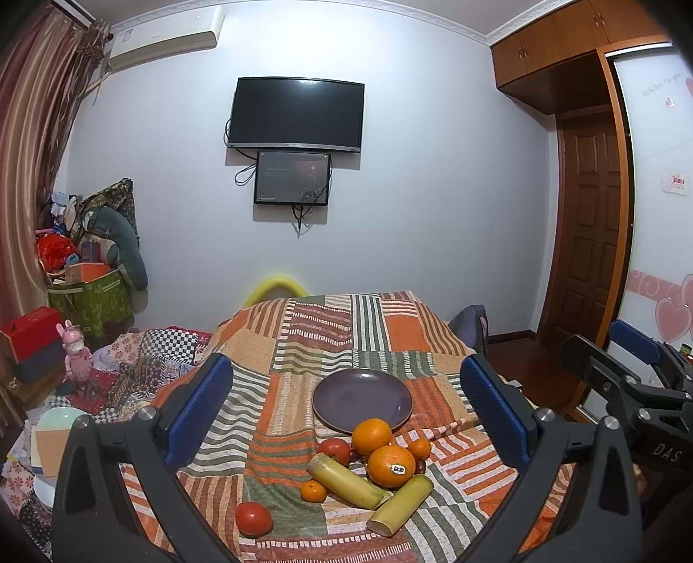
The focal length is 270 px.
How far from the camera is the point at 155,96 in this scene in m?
1.07

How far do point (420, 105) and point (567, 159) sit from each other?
1.33 metres

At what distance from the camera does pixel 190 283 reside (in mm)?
1416

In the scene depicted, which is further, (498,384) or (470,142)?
(470,142)

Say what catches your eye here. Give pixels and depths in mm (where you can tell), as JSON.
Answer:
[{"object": "cluttered bed", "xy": [102, 382]}, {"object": "wooden door", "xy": [591, 240]}, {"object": "empty purple plate", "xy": [362, 401], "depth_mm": 504}, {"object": "patchwork-covered table", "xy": [302, 346], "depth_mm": 661}]

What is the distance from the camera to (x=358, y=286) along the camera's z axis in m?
1.61

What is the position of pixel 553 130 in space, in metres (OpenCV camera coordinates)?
(1.751, -1.264, 1.538)

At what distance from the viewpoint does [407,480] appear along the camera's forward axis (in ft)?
0.94

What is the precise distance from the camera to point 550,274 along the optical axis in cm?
180.7

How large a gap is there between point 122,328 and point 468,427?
5.982ft

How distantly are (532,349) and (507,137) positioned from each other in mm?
1707

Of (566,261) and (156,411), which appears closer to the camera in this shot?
(156,411)

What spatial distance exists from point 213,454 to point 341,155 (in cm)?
146.0

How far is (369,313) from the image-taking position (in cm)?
84.8

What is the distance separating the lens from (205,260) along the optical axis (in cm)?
140.3

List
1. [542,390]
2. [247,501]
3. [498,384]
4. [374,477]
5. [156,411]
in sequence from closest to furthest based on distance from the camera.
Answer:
[156,411]
[498,384]
[247,501]
[374,477]
[542,390]

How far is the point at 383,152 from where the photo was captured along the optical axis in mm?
1437

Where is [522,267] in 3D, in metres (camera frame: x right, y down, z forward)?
(1.392, -0.104, 1.839)
